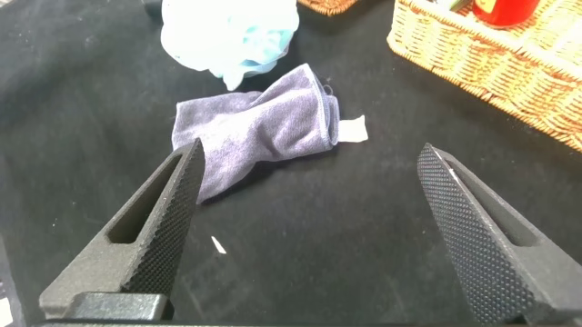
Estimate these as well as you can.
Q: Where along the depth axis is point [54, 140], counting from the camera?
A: approximately 37.5 centimetres
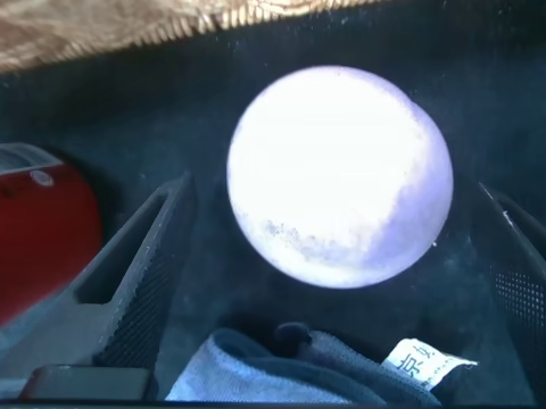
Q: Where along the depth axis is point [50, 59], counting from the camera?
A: approximately 12.7 centimetres
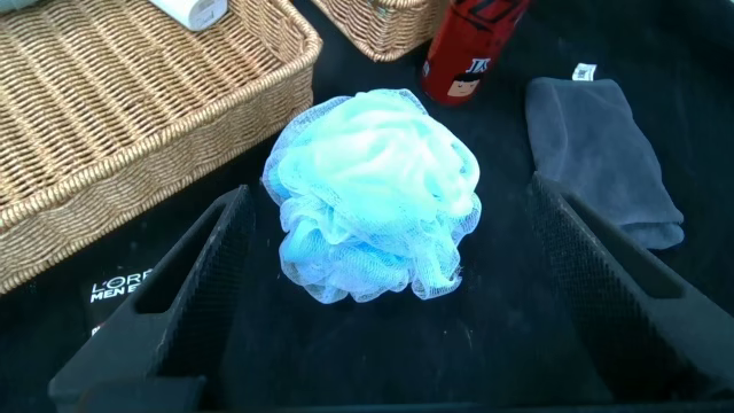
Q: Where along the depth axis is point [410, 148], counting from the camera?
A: approximately 20.9 centimetres
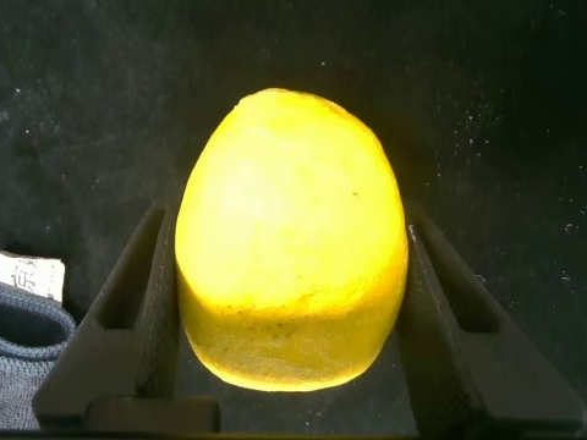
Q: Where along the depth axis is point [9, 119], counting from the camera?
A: approximately 10.6 centimetres
